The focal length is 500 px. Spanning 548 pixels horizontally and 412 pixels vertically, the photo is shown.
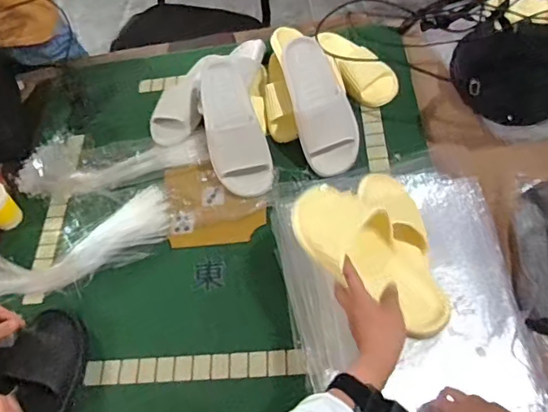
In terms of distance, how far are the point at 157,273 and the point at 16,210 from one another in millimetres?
335

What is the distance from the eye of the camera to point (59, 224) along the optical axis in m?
0.980

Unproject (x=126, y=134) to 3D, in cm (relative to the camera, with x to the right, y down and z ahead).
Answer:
(-32.1, -15.6, 108.7)

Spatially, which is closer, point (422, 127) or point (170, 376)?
point (170, 376)

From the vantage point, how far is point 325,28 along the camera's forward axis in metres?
1.140

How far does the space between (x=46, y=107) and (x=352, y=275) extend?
2.763 ft

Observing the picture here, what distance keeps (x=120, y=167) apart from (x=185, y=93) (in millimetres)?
204

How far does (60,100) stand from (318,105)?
59.4cm

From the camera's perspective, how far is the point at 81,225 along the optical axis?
37.97 inches

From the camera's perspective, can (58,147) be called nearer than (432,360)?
No

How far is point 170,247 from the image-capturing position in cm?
91.8

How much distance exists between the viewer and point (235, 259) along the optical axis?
884 mm

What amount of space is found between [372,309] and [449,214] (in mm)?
312

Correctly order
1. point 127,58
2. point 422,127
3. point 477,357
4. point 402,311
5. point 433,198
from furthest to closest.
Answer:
1. point 127,58
2. point 422,127
3. point 433,198
4. point 477,357
5. point 402,311

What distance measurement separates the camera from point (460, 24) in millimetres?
1045

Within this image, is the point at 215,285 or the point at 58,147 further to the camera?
the point at 58,147

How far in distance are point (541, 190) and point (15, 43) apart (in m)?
1.145

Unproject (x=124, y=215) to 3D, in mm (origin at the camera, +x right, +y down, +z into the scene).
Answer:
(-281, 18, 944)

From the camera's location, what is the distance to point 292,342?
0.785 m

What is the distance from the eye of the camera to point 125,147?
1.026 meters

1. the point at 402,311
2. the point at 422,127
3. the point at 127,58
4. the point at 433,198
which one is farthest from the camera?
the point at 127,58

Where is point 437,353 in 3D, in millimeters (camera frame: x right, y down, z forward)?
(246, 221, 749)

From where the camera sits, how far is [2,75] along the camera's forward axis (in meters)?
1.166
